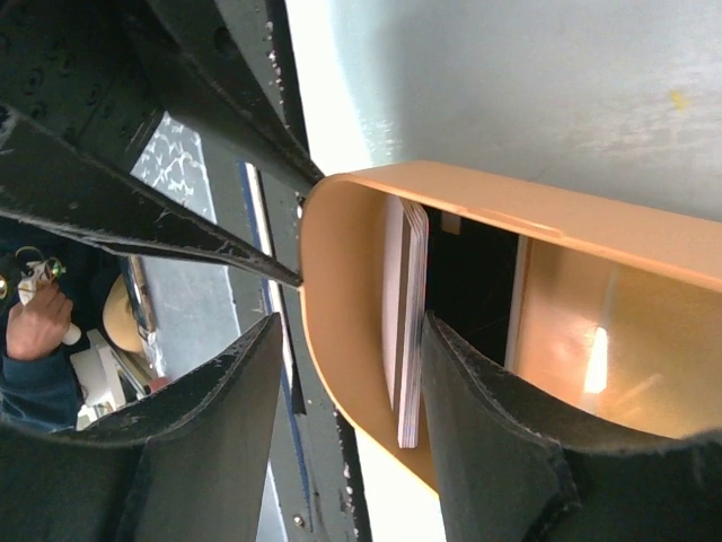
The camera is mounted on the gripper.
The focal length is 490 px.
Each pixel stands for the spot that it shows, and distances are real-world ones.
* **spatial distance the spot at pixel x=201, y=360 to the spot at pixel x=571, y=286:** 0.430m.
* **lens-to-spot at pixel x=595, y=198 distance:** 0.133m.
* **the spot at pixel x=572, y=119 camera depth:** 0.136m.
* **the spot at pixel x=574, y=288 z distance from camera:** 0.145m.
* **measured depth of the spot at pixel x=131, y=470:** 0.049m.
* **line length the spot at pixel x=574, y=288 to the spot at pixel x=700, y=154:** 0.048m.
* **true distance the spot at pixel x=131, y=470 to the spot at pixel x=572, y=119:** 0.135m.
